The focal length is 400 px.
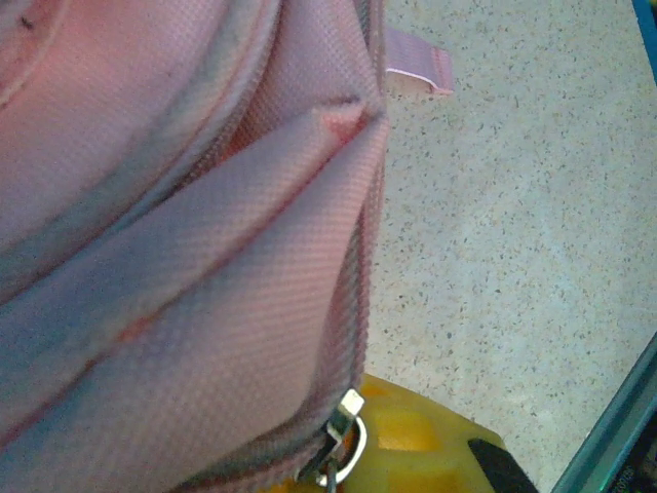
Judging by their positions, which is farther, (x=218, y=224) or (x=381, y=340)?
(x=381, y=340)

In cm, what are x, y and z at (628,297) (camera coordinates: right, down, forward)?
(26.0, 4.4, 34.2)

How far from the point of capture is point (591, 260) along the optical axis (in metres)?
0.32

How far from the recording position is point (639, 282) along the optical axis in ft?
1.15

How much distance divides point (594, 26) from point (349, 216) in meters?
0.36

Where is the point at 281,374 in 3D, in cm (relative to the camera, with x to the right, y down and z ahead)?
(-0.9, 2.5, 7.7)

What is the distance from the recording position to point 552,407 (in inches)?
11.29

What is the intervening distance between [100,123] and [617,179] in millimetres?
385

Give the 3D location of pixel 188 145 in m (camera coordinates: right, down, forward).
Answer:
(-0.045, -0.032, 0.127)

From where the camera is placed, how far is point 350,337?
92mm

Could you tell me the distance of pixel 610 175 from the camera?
333mm

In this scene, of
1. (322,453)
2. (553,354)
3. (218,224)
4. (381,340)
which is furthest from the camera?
(553,354)

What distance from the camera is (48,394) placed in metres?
0.07

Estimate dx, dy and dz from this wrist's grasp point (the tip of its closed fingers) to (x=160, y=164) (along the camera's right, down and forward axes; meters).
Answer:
(-0.054, -0.060, 0.033)

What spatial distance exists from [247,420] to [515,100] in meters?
0.29

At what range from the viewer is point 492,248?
26.0cm

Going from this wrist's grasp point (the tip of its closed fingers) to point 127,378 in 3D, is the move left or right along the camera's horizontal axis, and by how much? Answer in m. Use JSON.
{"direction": "left", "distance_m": 0.035}

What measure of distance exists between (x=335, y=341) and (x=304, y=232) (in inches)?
1.02

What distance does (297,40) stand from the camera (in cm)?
13.1

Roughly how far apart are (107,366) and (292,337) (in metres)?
0.03

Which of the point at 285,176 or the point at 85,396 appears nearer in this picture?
the point at 85,396

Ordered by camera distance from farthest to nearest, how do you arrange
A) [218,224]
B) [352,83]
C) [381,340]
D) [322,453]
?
[381,340], [352,83], [218,224], [322,453]

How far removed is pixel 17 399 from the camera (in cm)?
7.0

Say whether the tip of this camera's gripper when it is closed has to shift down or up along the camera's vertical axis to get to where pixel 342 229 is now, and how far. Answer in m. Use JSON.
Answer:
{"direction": "up", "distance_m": 0.038}

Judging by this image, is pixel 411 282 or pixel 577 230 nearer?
pixel 411 282

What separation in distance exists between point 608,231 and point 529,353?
13.8cm

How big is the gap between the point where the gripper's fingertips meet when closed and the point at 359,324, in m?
0.02
